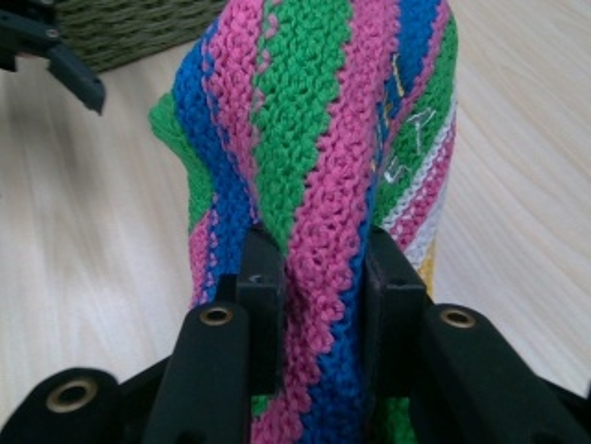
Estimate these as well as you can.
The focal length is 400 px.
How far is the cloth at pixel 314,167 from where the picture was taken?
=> Around 3.4 inches
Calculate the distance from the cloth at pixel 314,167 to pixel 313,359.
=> Around 1.6 inches
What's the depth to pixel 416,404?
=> Around 2.9 inches
